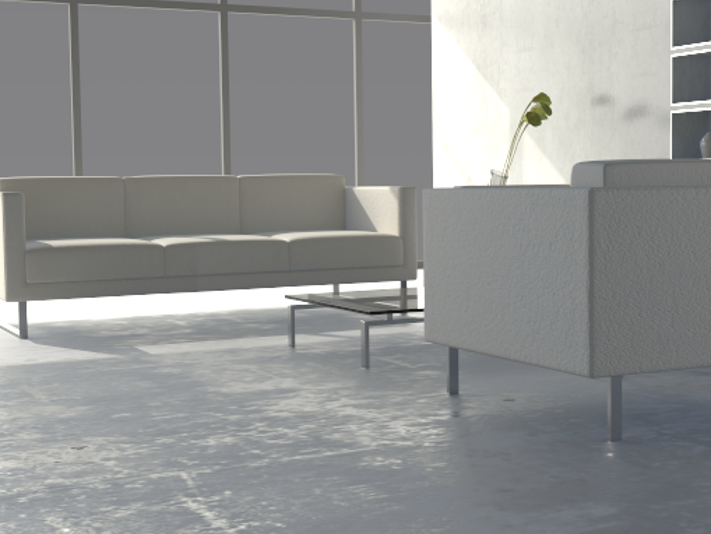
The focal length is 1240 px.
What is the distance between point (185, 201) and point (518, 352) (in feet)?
10.2

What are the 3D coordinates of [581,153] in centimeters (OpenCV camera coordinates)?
(114, -57, 618)

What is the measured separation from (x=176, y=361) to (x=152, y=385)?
51cm

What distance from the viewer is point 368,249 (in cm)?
568

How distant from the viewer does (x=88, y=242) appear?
517 centimetres

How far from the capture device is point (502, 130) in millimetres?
6833

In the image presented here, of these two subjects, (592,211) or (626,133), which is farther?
(626,133)

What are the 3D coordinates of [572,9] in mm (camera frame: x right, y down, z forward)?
(1090, -1298, 6203)

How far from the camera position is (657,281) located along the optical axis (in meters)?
2.90

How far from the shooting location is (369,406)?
3.40 m

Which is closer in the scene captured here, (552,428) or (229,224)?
(552,428)

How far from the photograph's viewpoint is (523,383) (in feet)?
12.2

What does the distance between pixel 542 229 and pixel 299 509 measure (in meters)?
1.01

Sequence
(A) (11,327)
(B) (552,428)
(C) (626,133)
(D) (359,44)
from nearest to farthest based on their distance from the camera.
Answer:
(B) (552,428)
(A) (11,327)
(C) (626,133)
(D) (359,44)

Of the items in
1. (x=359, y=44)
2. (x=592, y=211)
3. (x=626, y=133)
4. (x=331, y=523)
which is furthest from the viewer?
(x=359, y=44)

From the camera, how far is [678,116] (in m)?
5.56

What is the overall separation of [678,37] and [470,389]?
2.60m

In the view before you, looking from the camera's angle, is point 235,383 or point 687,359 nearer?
point 687,359

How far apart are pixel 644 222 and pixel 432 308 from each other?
2.62 ft

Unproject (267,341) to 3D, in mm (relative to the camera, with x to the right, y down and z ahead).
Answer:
(-341, 290, 4827)

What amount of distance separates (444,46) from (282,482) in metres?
5.17

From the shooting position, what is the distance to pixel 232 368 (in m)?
4.15

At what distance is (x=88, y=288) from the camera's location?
203 inches
